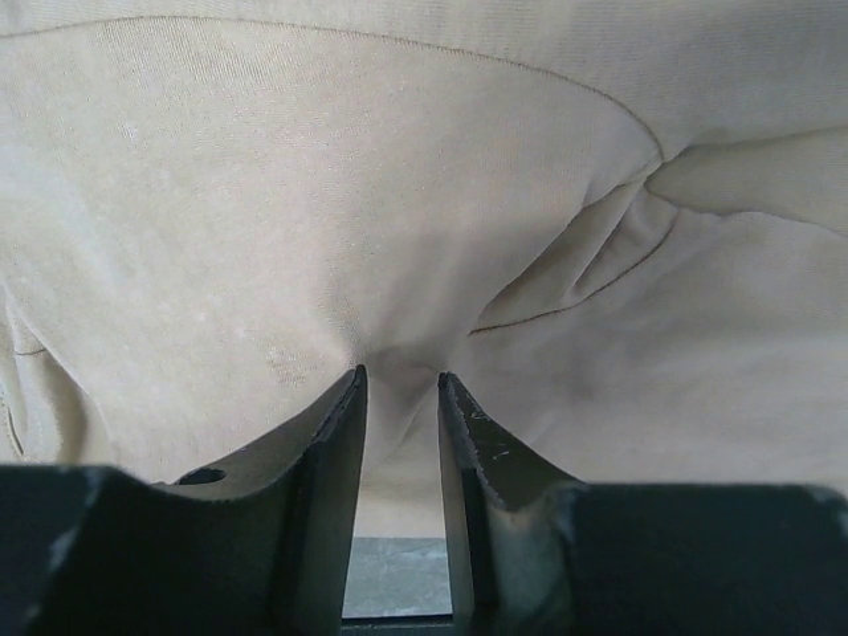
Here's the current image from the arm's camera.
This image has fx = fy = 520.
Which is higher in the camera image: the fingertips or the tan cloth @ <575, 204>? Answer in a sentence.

In the camera image, the tan cloth @ <575, 204> appears higher than the fingertips.

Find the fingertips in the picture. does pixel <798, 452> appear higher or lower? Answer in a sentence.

In the picture, pixel <798, 452> appears lower than the fingertips.

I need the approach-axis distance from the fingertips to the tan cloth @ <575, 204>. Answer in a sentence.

The approach-axis offset between the TCP and the tan cloth @ <575, 204> is 1.9 centimeters.

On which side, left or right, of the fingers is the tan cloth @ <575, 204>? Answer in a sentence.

In this image, the tan cloth @ <575, 204> sits on the gripper's right.

